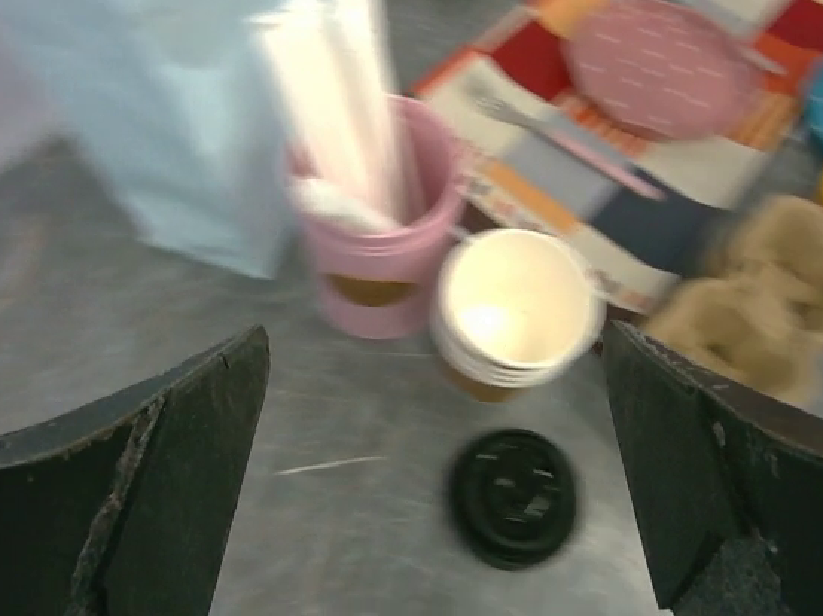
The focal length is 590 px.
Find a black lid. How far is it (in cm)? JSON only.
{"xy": [512, 490], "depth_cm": 38.9}
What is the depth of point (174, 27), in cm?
27.6
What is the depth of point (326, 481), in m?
0.400
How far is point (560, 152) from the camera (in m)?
0.551
